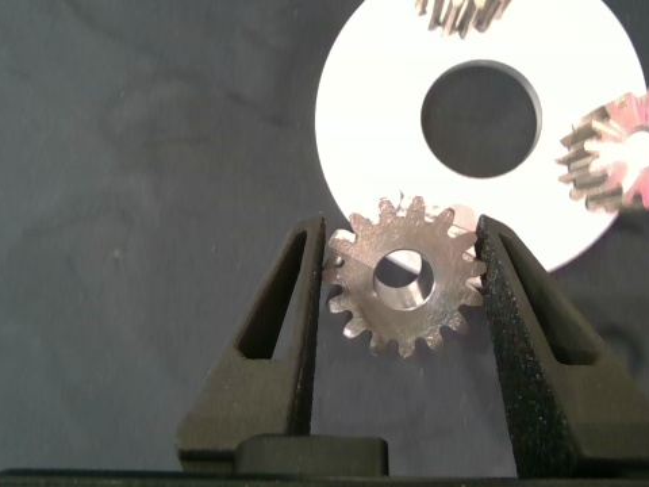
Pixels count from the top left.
Prompt: I need to know which is nearer the camera, point (583, 183) or the pale carrier pin seen at (399, 273).
Response: It's point (583, 183).

Prompt: What's the depth to point (575, 241), in m?
Response: 0.172 metres from the camera.

Prompt: Please tell me the depth of point (139, 52) as seen from the camera. (Unit: m)
Response: 0.193 metres from the camera.

Prompt: depth of point (185, 340)
(Unit: m)
Response: That's 0.197 metres.

Prompt: Less than 0.1 metres between the lens and point (617, 254)? True or false?
Response: false

Prompt: From where this photo was taken, how far away is point (38, 265), in m?
Response: Estimated at 0.202 metres.

